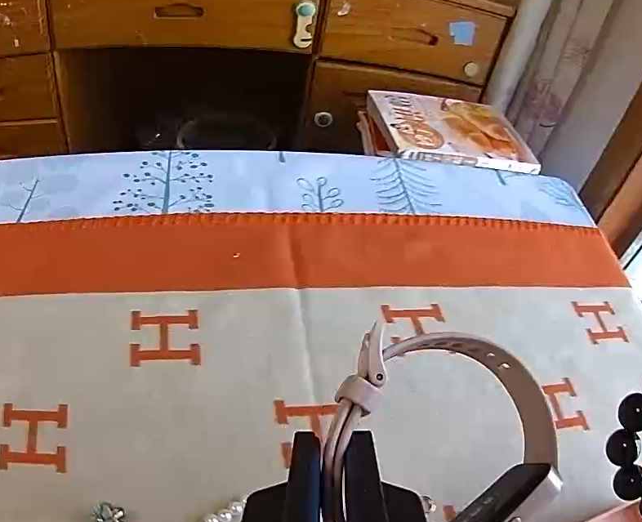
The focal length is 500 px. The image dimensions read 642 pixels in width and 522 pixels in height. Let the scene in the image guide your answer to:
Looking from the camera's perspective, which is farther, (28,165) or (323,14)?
(323,14)

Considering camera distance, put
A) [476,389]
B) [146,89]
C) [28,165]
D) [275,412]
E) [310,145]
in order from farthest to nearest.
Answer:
[146,89], [310,145], [28,165], [476,389], [275,412]

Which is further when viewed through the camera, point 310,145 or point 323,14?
point 310,145

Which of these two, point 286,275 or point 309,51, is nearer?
point 286,275

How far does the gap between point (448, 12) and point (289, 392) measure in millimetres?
775

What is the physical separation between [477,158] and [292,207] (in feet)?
1.298

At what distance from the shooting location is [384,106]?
29.61 inches

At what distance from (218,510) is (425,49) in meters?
0.852

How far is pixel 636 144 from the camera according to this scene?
2.303 feet

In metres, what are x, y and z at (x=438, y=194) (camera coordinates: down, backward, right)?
(-0.063, -0.462, 0.109)

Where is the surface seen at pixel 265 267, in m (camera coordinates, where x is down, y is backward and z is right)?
(0.005, -0.366, -0.041)

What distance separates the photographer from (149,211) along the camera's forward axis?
39.0 centimetres

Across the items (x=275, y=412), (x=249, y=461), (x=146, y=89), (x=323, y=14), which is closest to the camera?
(x=249, y=461)

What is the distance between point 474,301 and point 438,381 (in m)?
0.083

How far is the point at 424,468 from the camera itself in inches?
11.00

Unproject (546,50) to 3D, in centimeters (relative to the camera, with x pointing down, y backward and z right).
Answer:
(-41.3, -83.1, 42.4)

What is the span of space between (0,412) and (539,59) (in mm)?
985

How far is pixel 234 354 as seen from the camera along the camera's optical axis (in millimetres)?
314

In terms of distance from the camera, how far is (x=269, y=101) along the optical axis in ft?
3.891

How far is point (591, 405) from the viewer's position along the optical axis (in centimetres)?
32.6

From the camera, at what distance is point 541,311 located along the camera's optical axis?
1.251 ft

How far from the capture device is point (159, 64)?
1.020 m

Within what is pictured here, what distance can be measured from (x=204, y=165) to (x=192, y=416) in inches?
9.52
